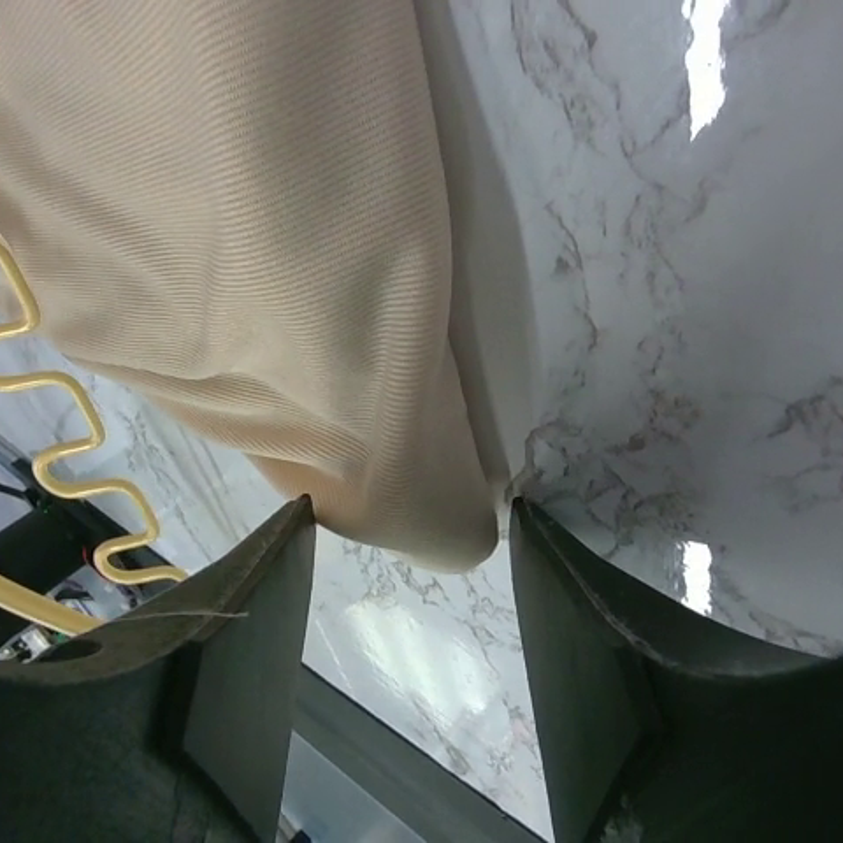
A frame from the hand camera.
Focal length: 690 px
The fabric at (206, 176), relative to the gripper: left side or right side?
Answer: Left.
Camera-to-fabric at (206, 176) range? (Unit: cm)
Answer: 10.9 centimetres.
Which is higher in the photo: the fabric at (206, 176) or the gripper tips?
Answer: The fabric at (206, 176).
